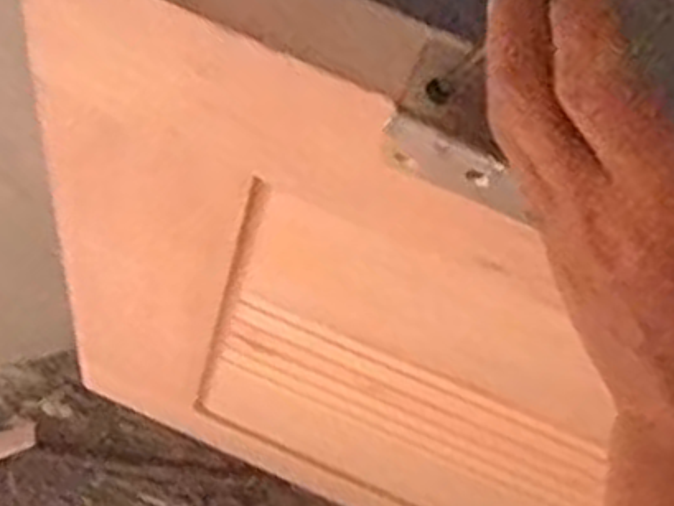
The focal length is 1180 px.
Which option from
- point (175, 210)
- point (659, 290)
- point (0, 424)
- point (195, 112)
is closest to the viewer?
point (659, 290)

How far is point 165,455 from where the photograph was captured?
1253 millimetres

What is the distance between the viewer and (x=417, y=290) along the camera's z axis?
605 mm

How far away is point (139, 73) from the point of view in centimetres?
49.0

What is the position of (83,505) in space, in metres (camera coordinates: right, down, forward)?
(-0.272, 0.272, 1.244)

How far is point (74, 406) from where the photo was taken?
124.8 centimetres

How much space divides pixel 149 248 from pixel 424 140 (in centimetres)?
29.7

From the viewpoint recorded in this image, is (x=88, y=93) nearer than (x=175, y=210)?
Yes

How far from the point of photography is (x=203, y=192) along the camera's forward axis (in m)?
0.58

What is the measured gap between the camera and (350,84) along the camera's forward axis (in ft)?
1.43

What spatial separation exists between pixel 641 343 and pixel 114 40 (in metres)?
0.24

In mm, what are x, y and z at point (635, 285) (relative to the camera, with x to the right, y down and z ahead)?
(88, 10, 367)

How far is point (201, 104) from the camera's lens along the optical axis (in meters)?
0.49

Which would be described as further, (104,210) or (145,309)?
(145,309)

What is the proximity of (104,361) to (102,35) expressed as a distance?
596mm

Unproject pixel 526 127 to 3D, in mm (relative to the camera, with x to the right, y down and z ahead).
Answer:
(57, -38, 373)

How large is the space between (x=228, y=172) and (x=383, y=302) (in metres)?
0.14

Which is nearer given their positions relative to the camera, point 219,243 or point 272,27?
point 272,27

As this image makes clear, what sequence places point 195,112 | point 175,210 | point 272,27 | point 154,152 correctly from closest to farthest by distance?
point 272,27, point 195,112, point 154,152, point 175,210

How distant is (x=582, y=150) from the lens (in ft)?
1.18

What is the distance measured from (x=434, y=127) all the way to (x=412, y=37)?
3.8 centimetres

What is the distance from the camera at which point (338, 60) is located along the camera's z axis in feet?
1.43

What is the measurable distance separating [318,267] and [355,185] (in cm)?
12.5
